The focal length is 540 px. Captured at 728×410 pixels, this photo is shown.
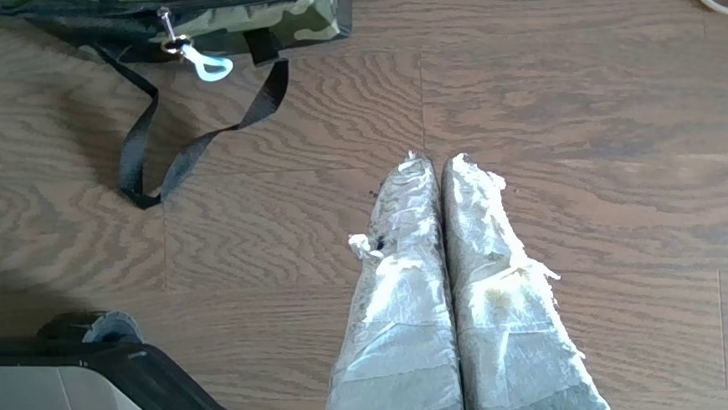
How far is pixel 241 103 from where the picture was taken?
62.6cm

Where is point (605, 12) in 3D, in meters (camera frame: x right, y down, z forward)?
(0.271, -0.215, 0.595)

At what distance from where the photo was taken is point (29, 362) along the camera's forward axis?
0.369m

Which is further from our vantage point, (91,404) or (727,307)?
(727,307)

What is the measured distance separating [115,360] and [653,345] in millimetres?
521

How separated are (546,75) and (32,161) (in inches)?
23.64

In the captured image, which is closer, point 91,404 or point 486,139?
point 91,404

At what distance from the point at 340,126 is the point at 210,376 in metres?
0.316

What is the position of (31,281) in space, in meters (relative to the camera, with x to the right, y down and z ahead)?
(-0.383, 0.089, 0.640)

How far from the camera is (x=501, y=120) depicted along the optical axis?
599mm

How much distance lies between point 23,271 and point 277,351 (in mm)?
311

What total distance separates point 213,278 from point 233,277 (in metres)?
0.023

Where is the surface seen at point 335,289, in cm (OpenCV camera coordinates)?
(-3.1, 9.5, 60.6)

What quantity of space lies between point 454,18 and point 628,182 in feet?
0.875

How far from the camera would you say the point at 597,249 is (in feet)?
1.902

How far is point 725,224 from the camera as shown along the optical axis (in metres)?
0.567

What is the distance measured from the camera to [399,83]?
2.011 feet

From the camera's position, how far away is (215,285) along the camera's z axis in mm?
619

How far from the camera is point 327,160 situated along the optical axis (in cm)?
61.5

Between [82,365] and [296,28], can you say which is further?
[296,28]

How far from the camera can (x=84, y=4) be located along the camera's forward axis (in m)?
0.485
